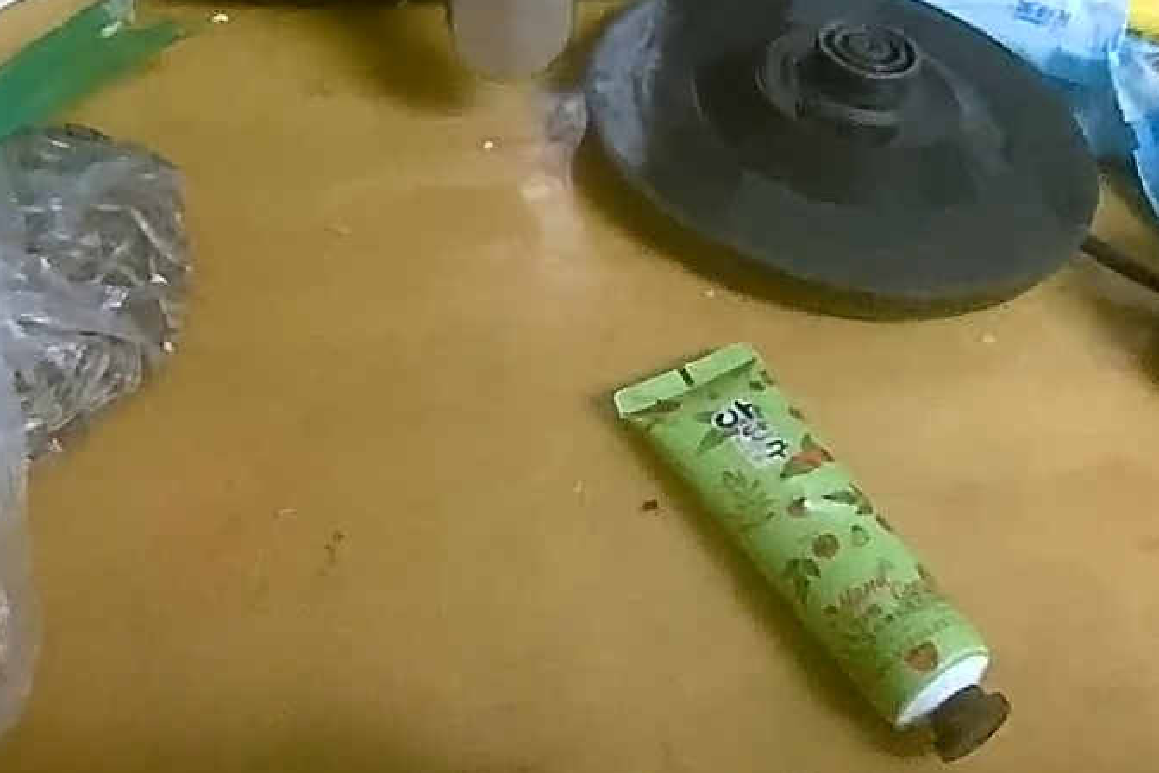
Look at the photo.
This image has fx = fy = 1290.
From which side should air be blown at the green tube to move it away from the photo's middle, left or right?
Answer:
left
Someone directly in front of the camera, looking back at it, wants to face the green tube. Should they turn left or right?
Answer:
left
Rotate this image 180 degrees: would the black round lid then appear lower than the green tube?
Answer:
yes
